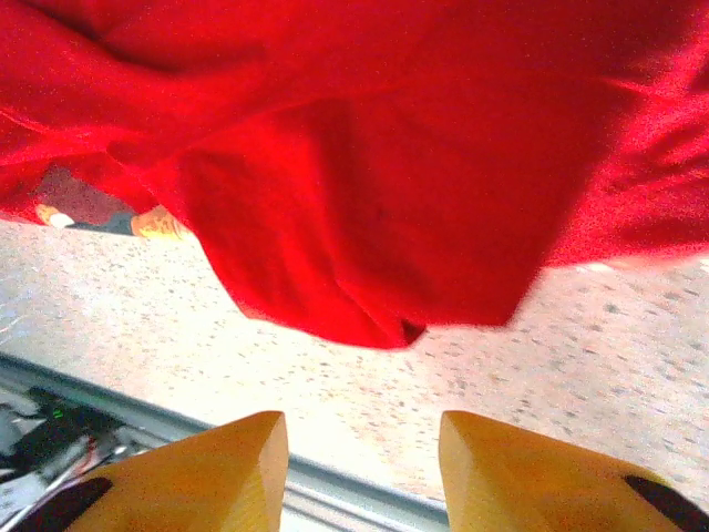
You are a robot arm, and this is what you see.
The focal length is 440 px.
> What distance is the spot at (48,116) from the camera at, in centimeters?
20cm
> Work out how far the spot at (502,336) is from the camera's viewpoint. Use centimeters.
18cm
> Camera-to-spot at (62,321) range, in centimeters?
40cm
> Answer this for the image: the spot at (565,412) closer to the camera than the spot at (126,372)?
yes
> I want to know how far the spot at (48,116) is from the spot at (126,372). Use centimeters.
26cm
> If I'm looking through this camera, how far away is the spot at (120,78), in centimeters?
19cm
